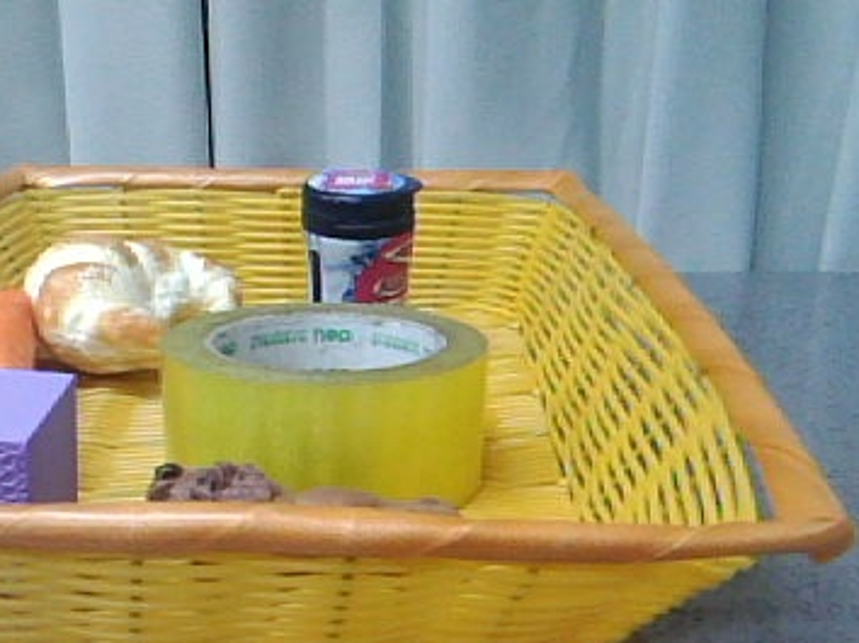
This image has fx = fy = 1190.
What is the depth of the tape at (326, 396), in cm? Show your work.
Physical size ~ 10.6 cm
Opposite edges: (160, 381), (484, 410)
Size in pixels = sqrt((484 - 160)**2 + (410 - 381)**2) = 325 px
Distance = focal length * physical size / size in pixels = 1190 * 10.6 / 325 = 38.8 cm
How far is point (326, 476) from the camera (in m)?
0.366
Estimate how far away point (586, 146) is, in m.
0.734
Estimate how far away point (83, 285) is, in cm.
48.7
